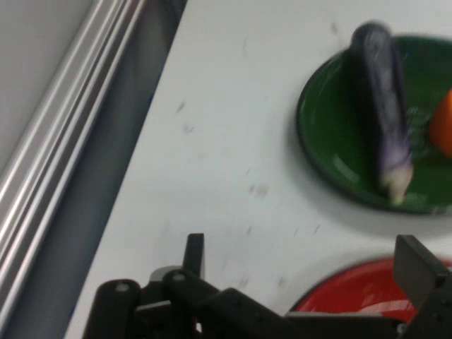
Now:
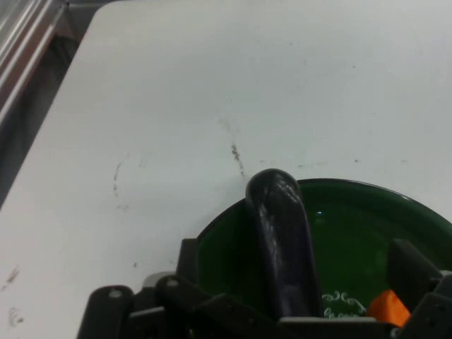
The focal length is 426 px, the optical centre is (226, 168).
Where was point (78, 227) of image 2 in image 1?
[220, 76]
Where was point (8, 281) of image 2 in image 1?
[178, 106]
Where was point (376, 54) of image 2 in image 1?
out of view
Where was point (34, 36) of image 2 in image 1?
out of view
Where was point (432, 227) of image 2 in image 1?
out of view
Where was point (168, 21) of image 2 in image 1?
out of view
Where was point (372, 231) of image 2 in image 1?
[434, 69]
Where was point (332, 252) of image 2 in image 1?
[405, 83]
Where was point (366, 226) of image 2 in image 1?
[430, 66]
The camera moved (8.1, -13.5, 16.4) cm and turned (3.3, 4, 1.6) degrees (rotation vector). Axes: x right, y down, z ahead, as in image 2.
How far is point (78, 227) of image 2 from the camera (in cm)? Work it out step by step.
Match in image 1: (220, 76)
Lens distortion: small
Corrected for the turn = (220, 76) rotated by (-3.3, -4, -1.6) degrees = (188, 102)
Parallax in y = 102 - 227 = -125 px
Pixels from centre = 102 - 168 = -66 px
Depth = (focal length · move down - pixels from centre · move ahead) / parallax = (426 · (-13.5) - (-66) · 16.4) / (-125) = (-5751 - (-1082.4)) / (-125) = -4668.6 / (-125) = 37.3 cm
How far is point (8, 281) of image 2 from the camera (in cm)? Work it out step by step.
Match in image 1: (178, 106)
Lens distortion: small
Corrected for the turn = (178, 106) rotated by (-3.3, -4, -1.6) degrees = (147, 132)
Parallax in y = 132 - 281 = -149 px
Pixels from centre = 132 - 168 = -36 px
Depth = (focal length · move down - pixels from centre · move ahead) / parallax = (426 · (-13.5) - (-36) · 16.4) / (-149) = (-5751 - (-590.4)) / (-149) = -5160.6 / (-149) = 34.6 cm
